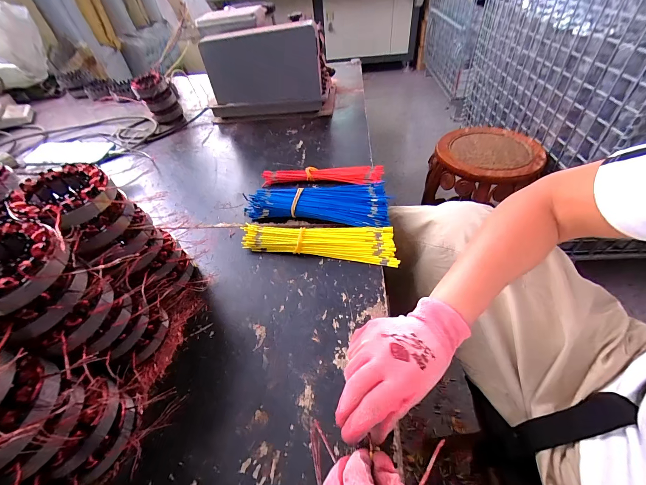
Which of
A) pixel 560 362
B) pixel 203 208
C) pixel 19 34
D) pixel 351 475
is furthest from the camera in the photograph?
pixel 19 34

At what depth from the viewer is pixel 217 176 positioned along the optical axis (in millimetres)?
636

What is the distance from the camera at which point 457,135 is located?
0.992 m

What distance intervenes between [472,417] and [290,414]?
0.668 meters

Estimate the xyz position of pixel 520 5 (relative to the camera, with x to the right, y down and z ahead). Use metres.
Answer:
(0.713, -0.855, 1.036)

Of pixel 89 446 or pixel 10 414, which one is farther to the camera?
pixel 89 446

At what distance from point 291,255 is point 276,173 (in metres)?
0.215

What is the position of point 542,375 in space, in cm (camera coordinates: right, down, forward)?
(28.1, 17.0, 36.8)

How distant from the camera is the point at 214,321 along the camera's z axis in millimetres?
391

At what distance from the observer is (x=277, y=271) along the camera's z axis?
1.432 ft

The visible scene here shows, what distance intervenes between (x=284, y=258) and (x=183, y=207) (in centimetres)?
26.3

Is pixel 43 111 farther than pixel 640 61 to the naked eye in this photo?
Yes

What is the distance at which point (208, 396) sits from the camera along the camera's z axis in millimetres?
326

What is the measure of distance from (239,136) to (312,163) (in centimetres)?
27.8

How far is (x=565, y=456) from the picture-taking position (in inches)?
12.47

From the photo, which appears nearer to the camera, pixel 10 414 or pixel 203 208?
pixel 10 414

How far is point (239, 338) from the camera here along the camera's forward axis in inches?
14.65

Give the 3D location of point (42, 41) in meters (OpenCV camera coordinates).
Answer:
(-1.215, -0.871, 1.244)

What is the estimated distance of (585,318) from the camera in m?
0.365

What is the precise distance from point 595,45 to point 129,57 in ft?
7.659

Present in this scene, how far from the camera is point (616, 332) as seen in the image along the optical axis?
1.143 feet

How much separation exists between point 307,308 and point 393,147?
150.4cm

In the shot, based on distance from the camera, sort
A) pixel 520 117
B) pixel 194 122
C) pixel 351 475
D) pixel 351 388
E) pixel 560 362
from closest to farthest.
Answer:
pixel 351 475 → pixel 351 388 → pixel 560 362 → pixel 194 122 → pixel 520 117
